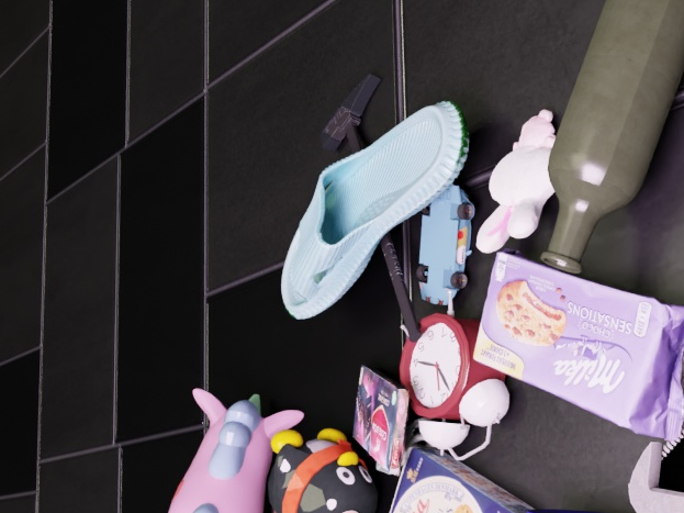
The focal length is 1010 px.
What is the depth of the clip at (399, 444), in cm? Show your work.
Edge pixels: (419, 419), (379, 471)
True span across the view ≈ 6.0 cm
Span in pixels = √((419 - 379)² + (471 - 419)²) = 66 px
Distance from the camera = focal length · true span / span in pixels = 1010 · 6.0 / 66 = 91.8 cm
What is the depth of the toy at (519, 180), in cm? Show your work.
Edge pixels: (534, 115), (503, 247)
True span across the view ≈ 11.2 cm
Span in pixels = √((534 - 503)² + (247 - 115)²) = 136 px
Distance from the camera = focal length · true span / span in pixels = 1010 · 11.2 / 136 = 83.2 cm
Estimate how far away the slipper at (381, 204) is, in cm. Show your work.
Edge pixels: (458, 110), (280, 293)
True span across the view ≈ 23.3 cm
Span in pixels = √((458 - 280)² + (293 - 110)²) = 255 px
Distance from the camera = focal length · true span / span in pixels = 1010 · 23.3 / 255 = 92.3 cm
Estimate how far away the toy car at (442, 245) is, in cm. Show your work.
Edge pixels: (451, 184), (439, 305)
True span across the view ≈ 11.0 cm
Span in pixels = √((451 - 439)² + (305 - 184)²) = 122 px
Distance from the camera = focal length · true span / span in pixels = 1010 · 11.0 / 122 = 91.1 cm
